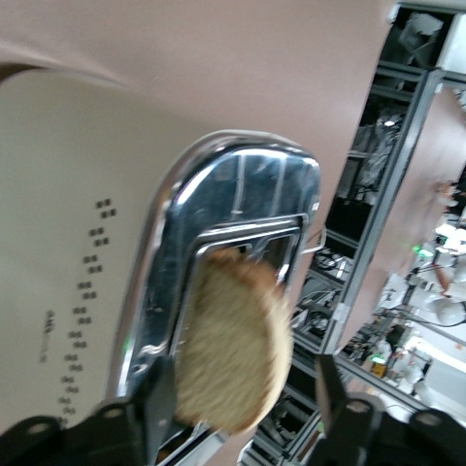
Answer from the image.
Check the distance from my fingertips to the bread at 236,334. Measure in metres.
0.025 m

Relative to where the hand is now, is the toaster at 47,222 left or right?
Left

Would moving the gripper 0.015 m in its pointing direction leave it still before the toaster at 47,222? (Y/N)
Y

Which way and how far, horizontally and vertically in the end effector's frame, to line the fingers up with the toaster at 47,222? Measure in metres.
Left 0.099 m, up 0.063 m

